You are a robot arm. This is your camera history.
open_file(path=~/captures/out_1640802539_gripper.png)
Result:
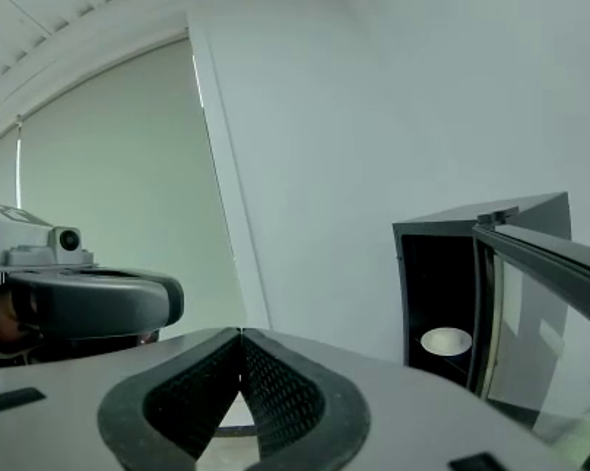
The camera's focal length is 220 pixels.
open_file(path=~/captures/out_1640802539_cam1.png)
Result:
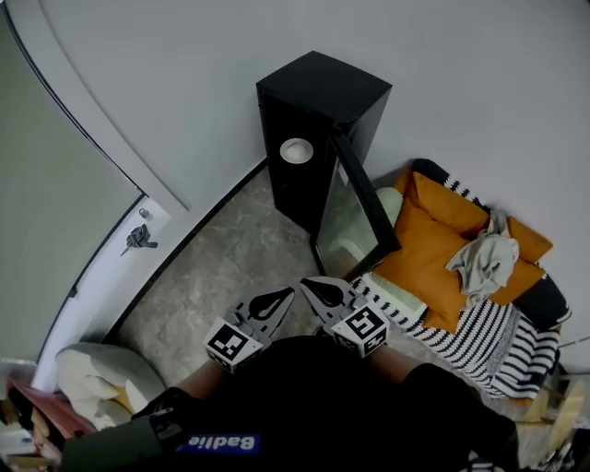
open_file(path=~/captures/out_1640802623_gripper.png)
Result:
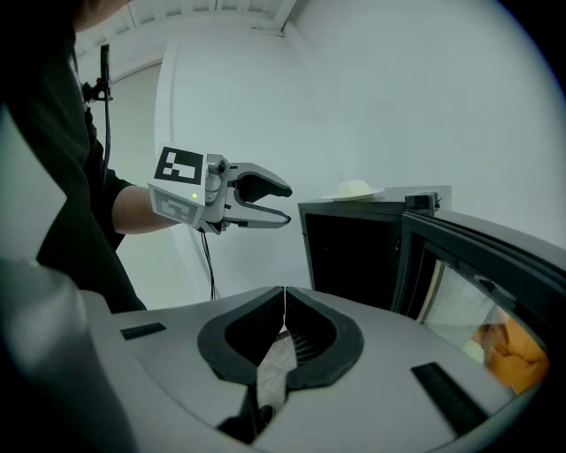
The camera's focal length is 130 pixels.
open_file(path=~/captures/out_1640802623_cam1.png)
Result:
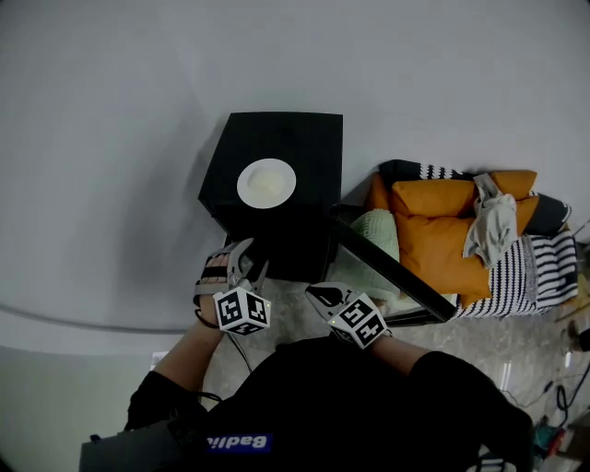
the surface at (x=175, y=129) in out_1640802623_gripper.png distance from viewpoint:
526 mm
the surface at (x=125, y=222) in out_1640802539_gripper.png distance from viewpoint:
1004 mm
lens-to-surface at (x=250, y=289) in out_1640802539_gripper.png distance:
1003 mm
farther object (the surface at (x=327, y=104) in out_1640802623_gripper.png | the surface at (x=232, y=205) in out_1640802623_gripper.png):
the surface at (x=327, y=104) in out_1640802623_gripper.png
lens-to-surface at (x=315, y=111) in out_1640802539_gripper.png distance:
993 mm
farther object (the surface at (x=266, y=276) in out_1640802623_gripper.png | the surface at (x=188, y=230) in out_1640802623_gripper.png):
the surface at (x=266, y=276) in out_1640802623_gripper.png
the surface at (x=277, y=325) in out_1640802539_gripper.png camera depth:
1023 mm
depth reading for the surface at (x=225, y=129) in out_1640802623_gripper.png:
613 mm
